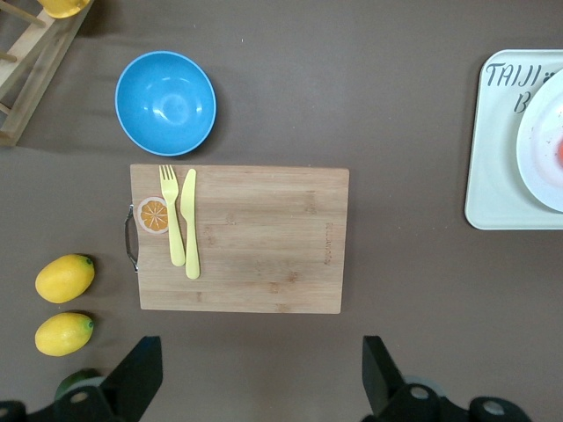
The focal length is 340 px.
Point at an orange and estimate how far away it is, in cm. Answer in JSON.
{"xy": [151, 210], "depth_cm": 51.9}
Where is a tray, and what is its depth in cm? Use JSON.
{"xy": [499, 201], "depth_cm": 52.8}
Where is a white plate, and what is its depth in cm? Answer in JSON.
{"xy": [540, 132], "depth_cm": 50.7}
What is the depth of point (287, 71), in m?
0.49
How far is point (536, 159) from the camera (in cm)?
51.5
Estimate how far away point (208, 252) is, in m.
0.54
